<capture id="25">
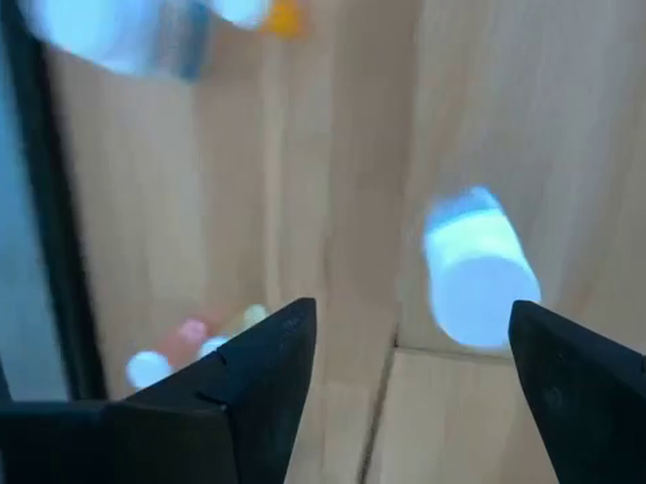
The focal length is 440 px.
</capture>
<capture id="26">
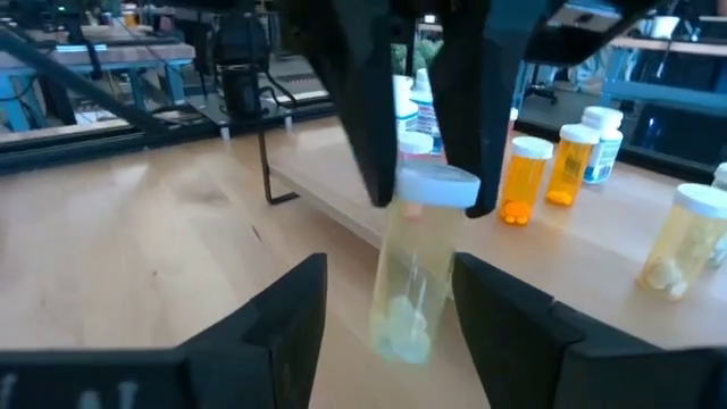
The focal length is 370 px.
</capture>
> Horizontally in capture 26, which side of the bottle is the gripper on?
left
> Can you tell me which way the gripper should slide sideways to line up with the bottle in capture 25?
left
